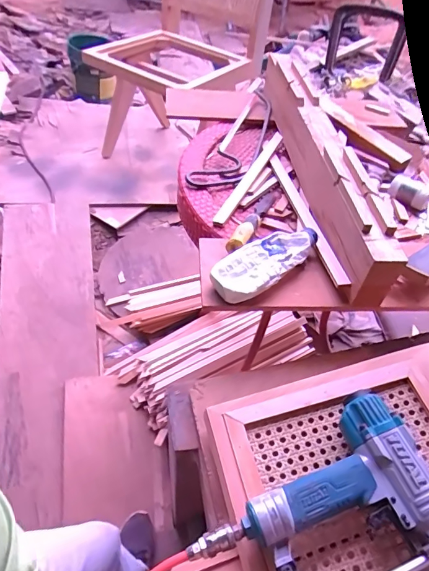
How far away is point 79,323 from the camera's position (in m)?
1.434

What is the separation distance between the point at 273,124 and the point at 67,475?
1109 mm

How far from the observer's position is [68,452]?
3.954ft

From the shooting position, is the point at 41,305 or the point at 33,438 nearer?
the point at 33,438

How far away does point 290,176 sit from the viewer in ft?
2.999

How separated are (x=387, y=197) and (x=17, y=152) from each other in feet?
5.531

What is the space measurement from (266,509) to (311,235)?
42.1 centimetres

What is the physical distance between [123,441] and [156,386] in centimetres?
20.6

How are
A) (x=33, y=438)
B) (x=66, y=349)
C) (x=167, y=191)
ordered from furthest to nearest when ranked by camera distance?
(x=167, y=191), (x=66, y=349), (x=33, y=438)

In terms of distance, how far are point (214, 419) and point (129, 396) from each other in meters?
0.837

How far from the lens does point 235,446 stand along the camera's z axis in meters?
0.510

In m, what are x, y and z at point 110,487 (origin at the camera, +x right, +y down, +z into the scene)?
(-0.294, 0.571, 1.167)

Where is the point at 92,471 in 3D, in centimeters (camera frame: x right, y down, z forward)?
(-35.0, 53.5, 118.5)

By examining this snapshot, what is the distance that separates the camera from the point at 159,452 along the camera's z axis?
122.3 cm

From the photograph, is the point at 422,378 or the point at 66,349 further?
the point at 66,349

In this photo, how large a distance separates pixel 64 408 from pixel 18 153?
49.45 inches

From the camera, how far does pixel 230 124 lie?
1009 mm

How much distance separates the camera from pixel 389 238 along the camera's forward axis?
1.942 ft

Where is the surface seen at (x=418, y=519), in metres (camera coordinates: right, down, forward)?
(0.205, 0.236, 0.416)

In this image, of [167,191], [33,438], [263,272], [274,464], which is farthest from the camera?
[167,191]

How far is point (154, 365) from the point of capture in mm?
1248

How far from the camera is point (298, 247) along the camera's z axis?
664 mm
